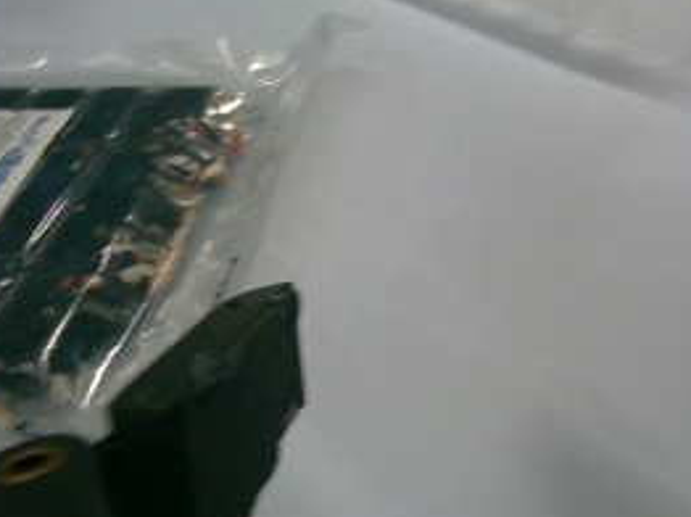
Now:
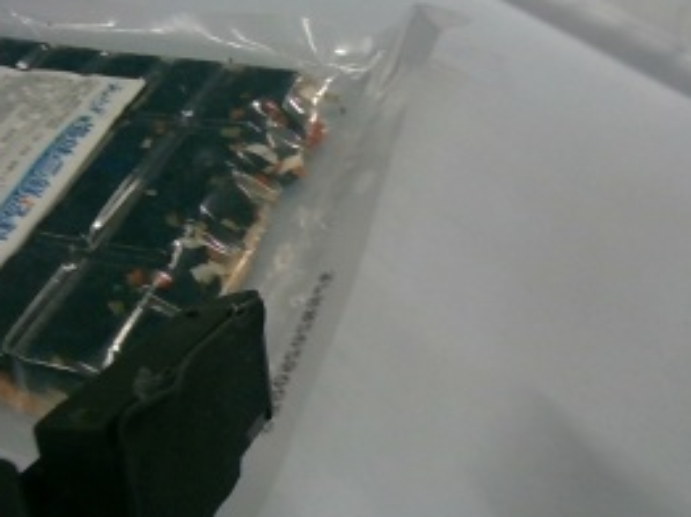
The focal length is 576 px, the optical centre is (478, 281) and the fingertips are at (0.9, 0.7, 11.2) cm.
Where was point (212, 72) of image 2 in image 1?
[135, 96]
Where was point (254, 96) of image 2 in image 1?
[174, 113]
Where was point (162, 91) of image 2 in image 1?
[88, 117]
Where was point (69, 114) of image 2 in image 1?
[3, 148]
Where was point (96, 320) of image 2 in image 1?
[32, 324]
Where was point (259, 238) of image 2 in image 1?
[184, 239]
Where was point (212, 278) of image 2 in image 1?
[141, 278]
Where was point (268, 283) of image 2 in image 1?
[192, 277]
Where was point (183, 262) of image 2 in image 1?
[112, 266]
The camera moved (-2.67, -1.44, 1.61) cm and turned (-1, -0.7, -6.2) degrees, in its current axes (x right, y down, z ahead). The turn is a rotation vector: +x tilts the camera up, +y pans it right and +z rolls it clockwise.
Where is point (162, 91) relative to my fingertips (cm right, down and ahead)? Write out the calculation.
In image 1: (88, 117)
Lens distortion: small
Corrected for the turn = (88, 117) rotated by (1, 0.7, 6.2) degrees = (116, 67)
Shift in x = 116 - 162 = -46 px
Pixels from centre = 116 - 478 = -362 px
Depth = (focal length * move right - pixels from centre * move ahead) / shift = (576 * (-2.67) - (-362) * 1.61) / (-46) = (-1537.92 - (-582.82)) / (-46) = -955.1 / (-46) = 20.8 cm
Right of the camera ≈ -11.6 cm
Down from the camera ≈ -7.0 cm
From the fingertips = (right, down, depth) - fingertips = (-11.6, -7.0, 20.8) - (0.9, 0.7, 11.2) = (-12.5, -7.7, 9.6) cm
Between the fingers? no
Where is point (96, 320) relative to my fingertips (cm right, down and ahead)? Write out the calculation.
In image 1: (32, 324)
Lens distortion: small
Corrected for the turn = (32, 324) rotated by (1, 0.7, 6.2) degrees = (42, 266)
Shift in x = 42 - 96 = -54 px
Pixels from centre = 42 - 478 = -436 px
Depth = (focal length * move right - pixels from centre * move ahead) / shift = (576 * (-2.67) - (-436) * 1.61) / (-54) = (-1537.92 - (-701.96)) / (-54) = -835.96 / (-54) = 15.5 cm
Right of the camera = (x - centre x) * depth / focal length = (96 - 478) * 15.5 / 576 = -10.3 cm
Down from the camera = (y - centre y) * depth / focal length = (320 - 281) * 15.5 / 576 = 1.0 cm
From the fingertips = (right, down, depth) - fingertips = (-10.3, 1.0, 15.5) - (0.9, 0.7, 11.2) = (-11.2, 0.3, 4.3) cm
Between the fingers? no
